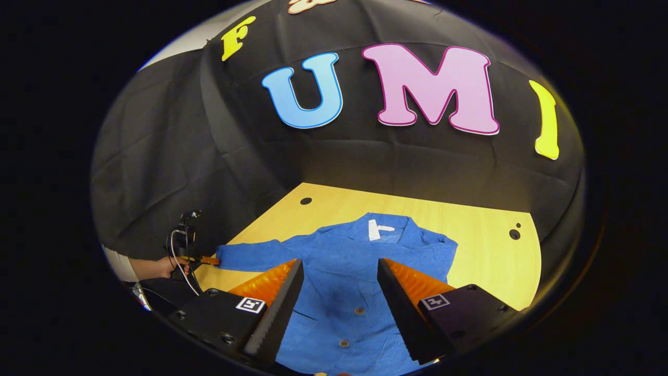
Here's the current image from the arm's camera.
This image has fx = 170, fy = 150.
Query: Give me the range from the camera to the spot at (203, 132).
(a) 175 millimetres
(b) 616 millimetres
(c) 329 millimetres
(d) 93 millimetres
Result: b
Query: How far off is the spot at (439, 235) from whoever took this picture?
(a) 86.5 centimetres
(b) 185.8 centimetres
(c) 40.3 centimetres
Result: c
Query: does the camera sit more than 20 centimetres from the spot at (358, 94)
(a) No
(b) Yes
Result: b
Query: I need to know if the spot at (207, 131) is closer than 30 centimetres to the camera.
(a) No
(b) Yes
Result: a
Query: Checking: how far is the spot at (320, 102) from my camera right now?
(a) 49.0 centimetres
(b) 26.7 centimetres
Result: a
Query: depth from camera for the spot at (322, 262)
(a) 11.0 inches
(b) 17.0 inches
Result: b
